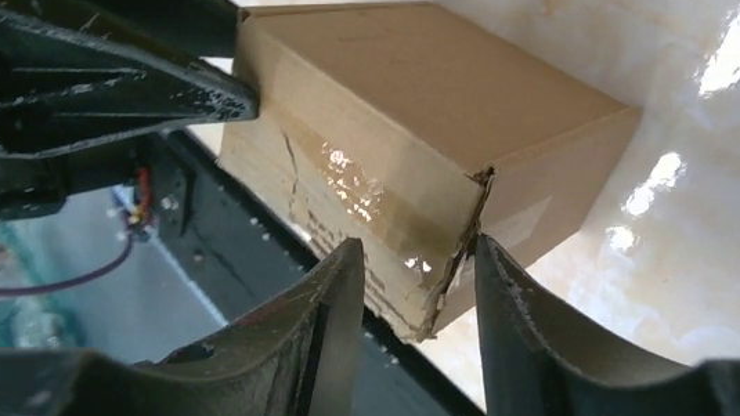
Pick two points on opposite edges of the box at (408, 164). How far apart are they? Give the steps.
Physical span ≈ 13.4 cm
Opposite edges: (235, 72), (557, 244)
Apparent span = sqrt((557 - 235)^2 + (244 - 72)^2) = 365 px
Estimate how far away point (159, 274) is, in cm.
52.6
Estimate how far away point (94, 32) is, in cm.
14.9
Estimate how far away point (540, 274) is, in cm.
25.2
